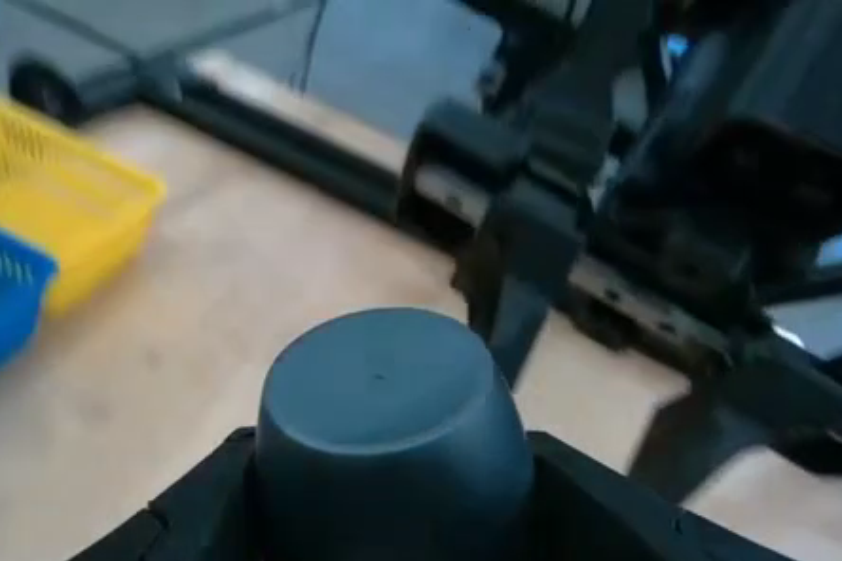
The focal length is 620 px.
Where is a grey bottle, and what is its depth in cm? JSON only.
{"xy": [389, 482], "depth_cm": 7.7}
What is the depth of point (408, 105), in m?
2.790
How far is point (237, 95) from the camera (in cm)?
63.2
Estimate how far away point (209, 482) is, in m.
0.084
